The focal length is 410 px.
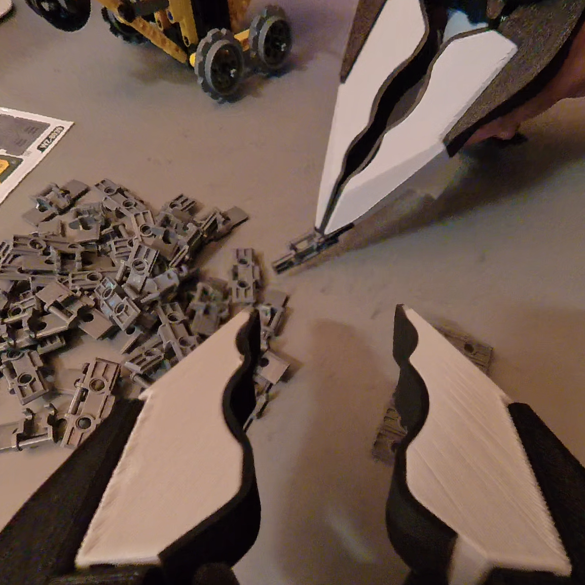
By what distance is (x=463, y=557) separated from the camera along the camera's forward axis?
5.6 centimetres

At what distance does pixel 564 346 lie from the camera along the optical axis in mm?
192

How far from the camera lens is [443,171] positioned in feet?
0.90

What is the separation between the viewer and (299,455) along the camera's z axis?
0.17 metres

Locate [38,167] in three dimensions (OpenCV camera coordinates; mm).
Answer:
(-152, -72, 280)

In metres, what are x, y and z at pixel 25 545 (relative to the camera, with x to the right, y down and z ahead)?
(-0.041, 0.040, 0.062)

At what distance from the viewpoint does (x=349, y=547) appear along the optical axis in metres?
0.14

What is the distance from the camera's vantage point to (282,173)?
0.28 m

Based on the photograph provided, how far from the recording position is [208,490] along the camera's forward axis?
0.07 metres

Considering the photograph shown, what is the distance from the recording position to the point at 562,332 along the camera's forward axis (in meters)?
0.20

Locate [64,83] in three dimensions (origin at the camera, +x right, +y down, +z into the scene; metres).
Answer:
(-0.160, -0.144, 0.337)

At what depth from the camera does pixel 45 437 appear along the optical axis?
0.17 meters
